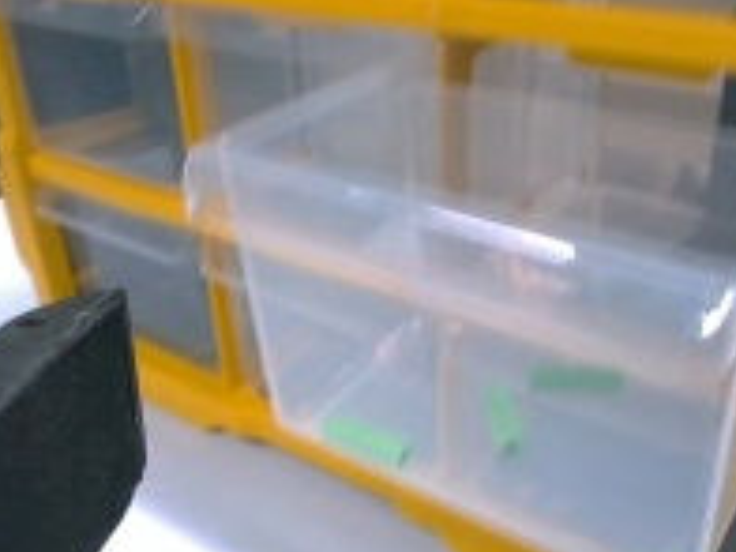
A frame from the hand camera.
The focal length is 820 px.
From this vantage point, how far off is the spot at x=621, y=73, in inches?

8.4 in

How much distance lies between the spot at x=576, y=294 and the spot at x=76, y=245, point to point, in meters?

0.350 m

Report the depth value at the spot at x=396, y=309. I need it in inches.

6.7 in

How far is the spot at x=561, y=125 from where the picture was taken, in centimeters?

21.2 cm

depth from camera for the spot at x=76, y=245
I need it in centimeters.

43.7 cm

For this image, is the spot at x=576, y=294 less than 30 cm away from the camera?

Yes

